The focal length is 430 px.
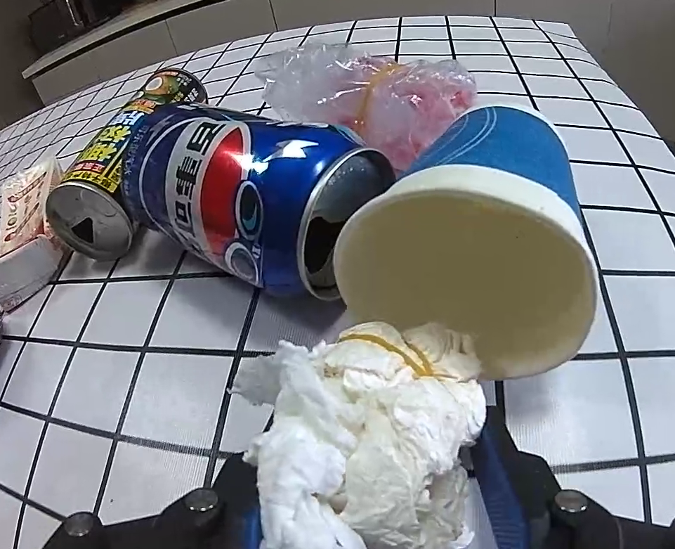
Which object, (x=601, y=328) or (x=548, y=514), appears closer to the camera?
(x=548, y=514)

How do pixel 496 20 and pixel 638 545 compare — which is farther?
pixel 496 20

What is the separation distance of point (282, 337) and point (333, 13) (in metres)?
1.52

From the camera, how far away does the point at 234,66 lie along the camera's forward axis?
0.38 meters

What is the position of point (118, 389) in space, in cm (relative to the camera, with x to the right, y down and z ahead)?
(-9.2, 4.5, 15.8)

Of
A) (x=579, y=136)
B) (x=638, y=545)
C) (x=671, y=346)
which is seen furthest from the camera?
(x=579, y=136)

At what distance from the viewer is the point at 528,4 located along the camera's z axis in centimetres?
118.1

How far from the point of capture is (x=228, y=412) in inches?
5.61

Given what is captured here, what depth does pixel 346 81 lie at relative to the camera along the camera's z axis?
0.618ft

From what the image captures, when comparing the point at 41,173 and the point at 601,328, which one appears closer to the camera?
the point at 601,328

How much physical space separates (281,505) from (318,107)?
0.17m

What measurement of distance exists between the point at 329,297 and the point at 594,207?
130 millimetres

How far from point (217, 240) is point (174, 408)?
0.209 feet

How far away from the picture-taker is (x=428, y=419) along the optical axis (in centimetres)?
9.1

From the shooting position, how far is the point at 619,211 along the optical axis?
17.0cm

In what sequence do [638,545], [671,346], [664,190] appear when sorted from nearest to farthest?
[638,545]
[671,346]
[664,190]

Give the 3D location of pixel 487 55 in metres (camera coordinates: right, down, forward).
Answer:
(0.116, -0.181, 0.305)

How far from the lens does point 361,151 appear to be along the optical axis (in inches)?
5.25

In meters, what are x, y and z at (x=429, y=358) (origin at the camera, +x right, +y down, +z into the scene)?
(0.024, 0.022, 0.109)

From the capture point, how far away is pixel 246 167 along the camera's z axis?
0.13 metres

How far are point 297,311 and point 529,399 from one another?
0.297 ft

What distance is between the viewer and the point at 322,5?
1321mm

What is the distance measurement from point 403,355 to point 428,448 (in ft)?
0.08
